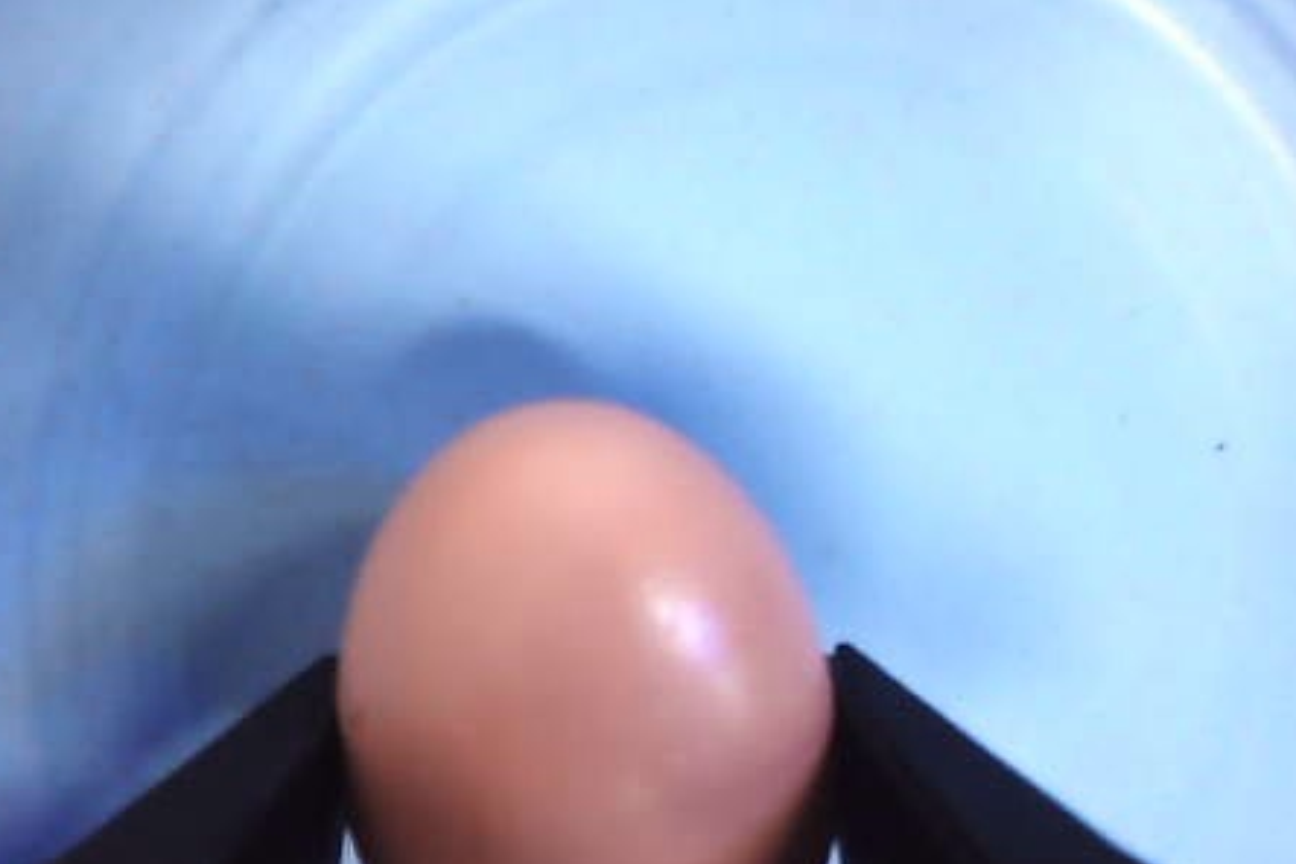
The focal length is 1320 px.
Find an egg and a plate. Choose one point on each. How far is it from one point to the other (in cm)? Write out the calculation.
Egg: pixel (585, 704), depth ≈ 10.1 cm
Plate: pixel (702, 48), depth ≈ 15.8 cm
Gap across the image ≈ 6.5 cm
Depth gap = 15.8 − 10.1 = 5.7 cm
Total distance = √(gap across the image² + depth gap²) = √(6.5² + 5.7²) = 8.6 cm
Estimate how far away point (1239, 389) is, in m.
0.164
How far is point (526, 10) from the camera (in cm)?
15.7
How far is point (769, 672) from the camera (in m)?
0.107
